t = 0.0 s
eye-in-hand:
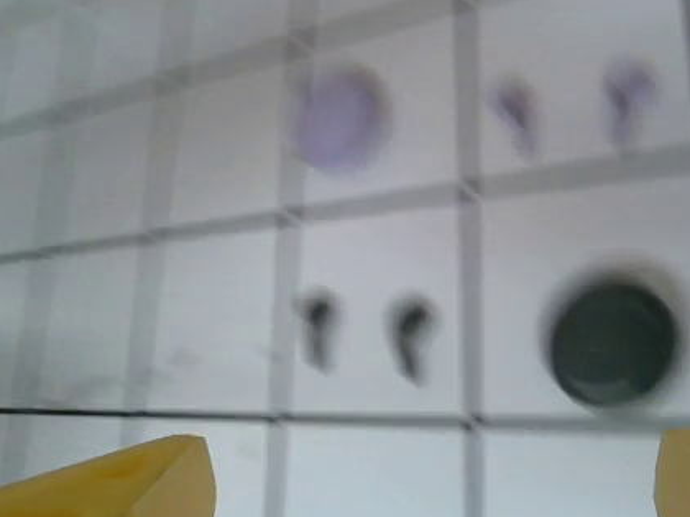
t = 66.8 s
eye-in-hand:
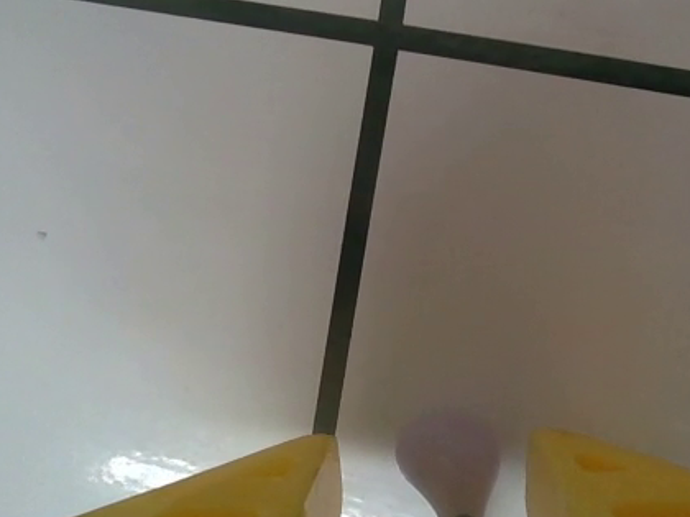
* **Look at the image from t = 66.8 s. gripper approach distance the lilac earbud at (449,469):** 1 cm
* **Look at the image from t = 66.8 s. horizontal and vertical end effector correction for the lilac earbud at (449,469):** right 0 cm, down 1 cm
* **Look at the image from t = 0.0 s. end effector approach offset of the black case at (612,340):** 12 cm
